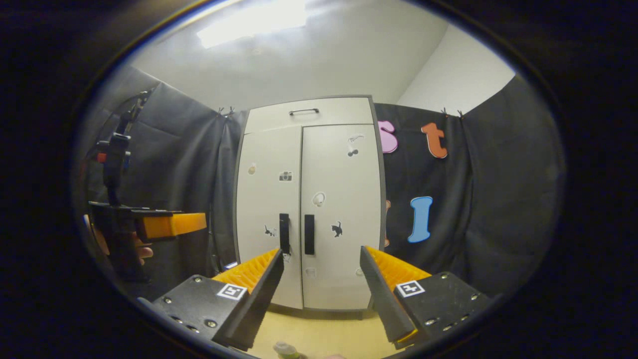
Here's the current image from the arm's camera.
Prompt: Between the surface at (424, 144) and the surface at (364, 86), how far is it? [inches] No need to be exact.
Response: ~62in.

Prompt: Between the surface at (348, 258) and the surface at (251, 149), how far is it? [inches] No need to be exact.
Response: ~21in.

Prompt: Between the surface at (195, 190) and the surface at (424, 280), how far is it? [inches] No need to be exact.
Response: ~38in.

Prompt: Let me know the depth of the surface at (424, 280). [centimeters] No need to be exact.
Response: ~6cm.

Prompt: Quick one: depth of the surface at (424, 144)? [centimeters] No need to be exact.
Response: ~82cm.

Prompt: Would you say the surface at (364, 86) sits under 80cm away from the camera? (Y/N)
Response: N.

